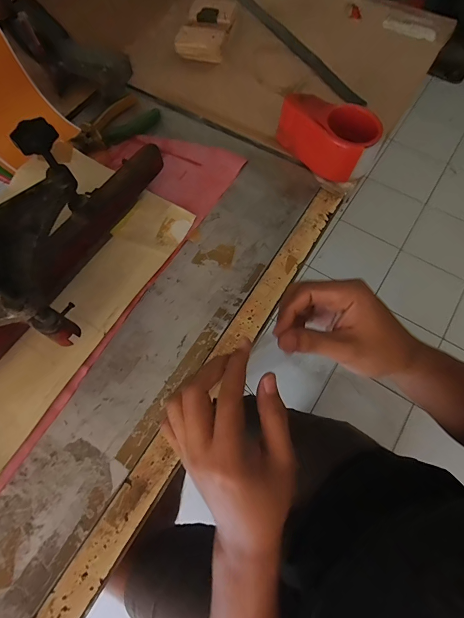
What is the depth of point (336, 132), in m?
0.423
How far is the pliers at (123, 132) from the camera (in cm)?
49.8
